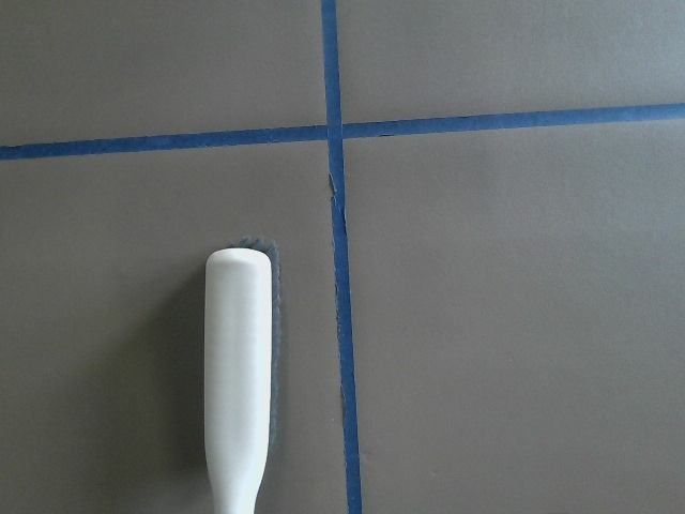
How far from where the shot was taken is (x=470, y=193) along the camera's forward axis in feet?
1.113

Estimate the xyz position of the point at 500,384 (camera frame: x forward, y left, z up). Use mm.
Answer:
(344, -109, -90)

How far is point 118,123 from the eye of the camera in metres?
0.344

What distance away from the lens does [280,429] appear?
13.75 inches

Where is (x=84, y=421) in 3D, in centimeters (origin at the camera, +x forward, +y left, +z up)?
(35.3, 18.6, -11.9)

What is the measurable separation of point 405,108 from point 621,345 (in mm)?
220

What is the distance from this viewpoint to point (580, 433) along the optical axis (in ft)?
1.125

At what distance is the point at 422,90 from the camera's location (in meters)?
0.338

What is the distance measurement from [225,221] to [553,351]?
0.245m

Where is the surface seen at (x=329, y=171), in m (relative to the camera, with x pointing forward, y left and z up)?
(0.342, 0.010, 0.058)

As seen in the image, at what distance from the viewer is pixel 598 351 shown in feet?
1.118

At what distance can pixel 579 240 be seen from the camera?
33.8cm

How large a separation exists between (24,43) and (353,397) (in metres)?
0.339

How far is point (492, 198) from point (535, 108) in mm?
67

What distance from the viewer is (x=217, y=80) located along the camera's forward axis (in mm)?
341

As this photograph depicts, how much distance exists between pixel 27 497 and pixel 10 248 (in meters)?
0.180

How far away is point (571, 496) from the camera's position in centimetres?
34.4

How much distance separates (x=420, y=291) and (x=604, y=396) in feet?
0.480
